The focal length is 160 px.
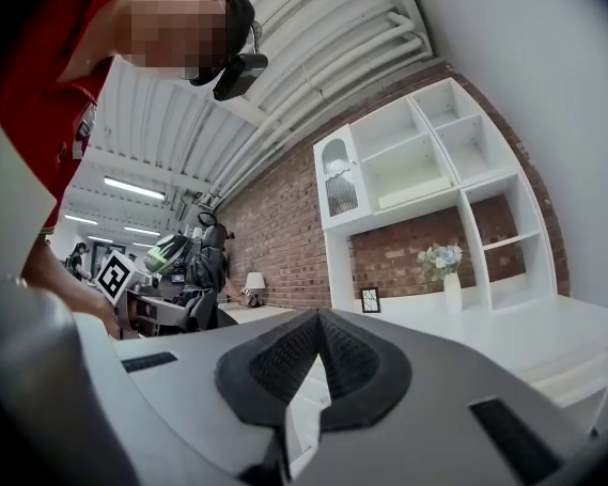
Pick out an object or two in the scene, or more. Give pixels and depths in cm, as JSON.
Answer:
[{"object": "vase", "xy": [453, 295], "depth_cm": 51.0}]

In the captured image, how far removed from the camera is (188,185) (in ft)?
8.616

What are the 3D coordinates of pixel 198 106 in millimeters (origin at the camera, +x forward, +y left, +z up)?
(1359, 1298, 1570)

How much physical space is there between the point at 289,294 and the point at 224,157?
2.279m

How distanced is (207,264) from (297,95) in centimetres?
164.1

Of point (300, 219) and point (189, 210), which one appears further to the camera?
point (189, 210)

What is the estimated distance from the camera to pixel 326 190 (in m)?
0.920

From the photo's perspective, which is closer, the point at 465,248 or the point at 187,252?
the point at 465,248

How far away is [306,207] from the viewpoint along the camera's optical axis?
1.479 meters

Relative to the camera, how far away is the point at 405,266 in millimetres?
846

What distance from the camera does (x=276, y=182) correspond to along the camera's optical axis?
1879 mm

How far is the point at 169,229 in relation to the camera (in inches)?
155.70

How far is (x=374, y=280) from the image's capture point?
972 millimetres

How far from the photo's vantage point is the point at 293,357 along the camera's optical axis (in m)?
0.077

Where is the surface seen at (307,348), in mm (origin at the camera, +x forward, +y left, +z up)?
(90, -1, -64)

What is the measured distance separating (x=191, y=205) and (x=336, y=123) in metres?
3.309

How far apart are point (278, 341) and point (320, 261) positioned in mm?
1256

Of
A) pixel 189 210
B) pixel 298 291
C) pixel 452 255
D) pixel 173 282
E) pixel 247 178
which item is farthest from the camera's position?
pixel 189 210
